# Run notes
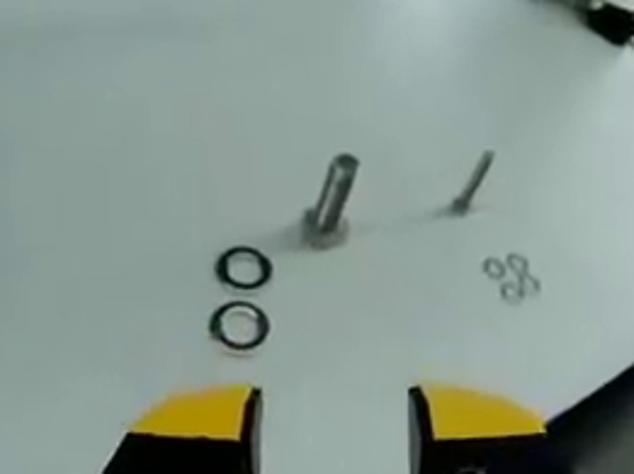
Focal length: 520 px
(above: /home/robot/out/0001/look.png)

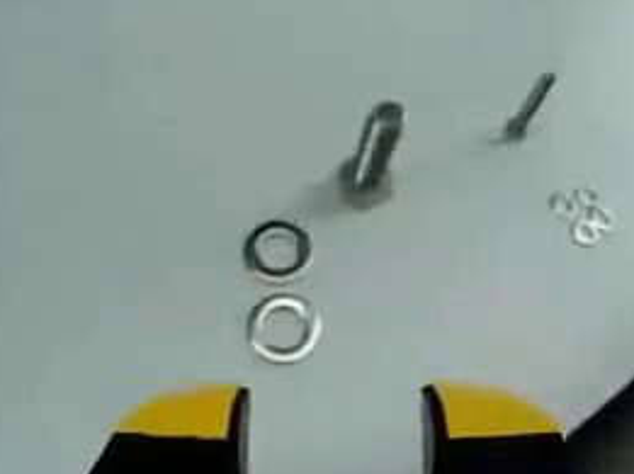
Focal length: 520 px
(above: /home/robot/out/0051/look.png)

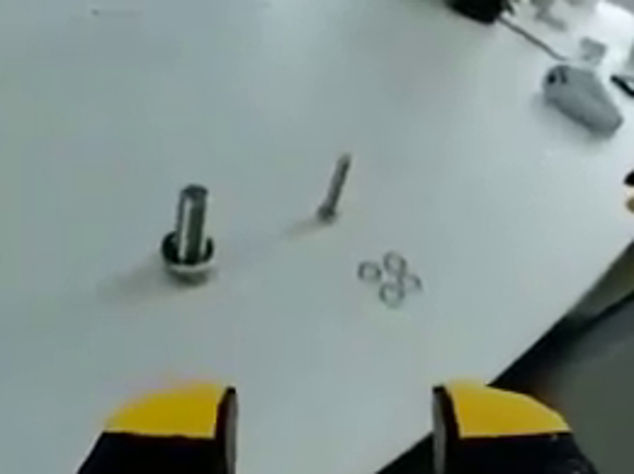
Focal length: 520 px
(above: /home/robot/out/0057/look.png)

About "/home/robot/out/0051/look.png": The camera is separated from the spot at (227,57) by thirty-four centimetres.
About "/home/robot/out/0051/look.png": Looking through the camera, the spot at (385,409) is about twenty-four centimetres away.
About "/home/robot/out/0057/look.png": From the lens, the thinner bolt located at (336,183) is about thirty-nine centimetres away.
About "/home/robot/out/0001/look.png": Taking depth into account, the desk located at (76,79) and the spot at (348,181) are twenty-seven centimetres apart.
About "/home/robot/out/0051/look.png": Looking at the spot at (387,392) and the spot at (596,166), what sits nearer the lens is the spot at (387,392).
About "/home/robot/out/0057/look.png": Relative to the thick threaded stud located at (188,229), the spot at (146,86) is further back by seventeen centimetres.
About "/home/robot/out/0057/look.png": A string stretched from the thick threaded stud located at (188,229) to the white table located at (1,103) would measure twenty-six centimetres.
